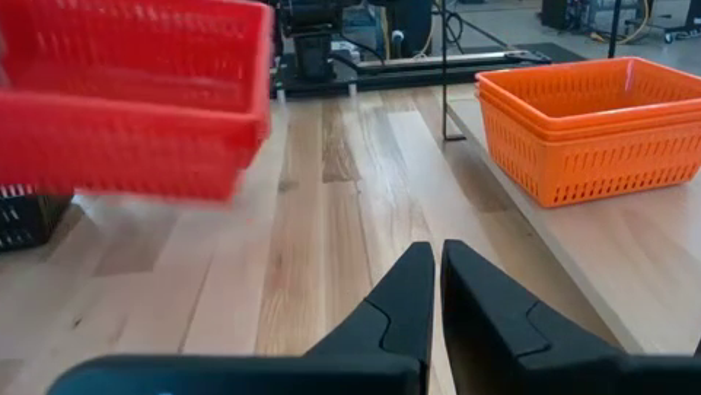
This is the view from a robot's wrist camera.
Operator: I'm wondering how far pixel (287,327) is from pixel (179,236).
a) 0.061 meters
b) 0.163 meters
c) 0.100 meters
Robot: b)
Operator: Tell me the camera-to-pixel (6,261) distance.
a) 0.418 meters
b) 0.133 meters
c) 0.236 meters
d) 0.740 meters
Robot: a)
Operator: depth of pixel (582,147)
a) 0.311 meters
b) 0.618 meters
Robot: a)
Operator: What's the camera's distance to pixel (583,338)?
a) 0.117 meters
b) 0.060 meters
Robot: b)
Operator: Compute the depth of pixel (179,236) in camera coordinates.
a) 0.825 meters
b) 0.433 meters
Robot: b)
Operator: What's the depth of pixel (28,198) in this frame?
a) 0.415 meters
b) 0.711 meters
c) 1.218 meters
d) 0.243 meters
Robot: a)
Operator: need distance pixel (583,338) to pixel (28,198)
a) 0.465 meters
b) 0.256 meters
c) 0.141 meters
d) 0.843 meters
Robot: a)
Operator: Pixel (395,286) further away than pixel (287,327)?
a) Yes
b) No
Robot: b)
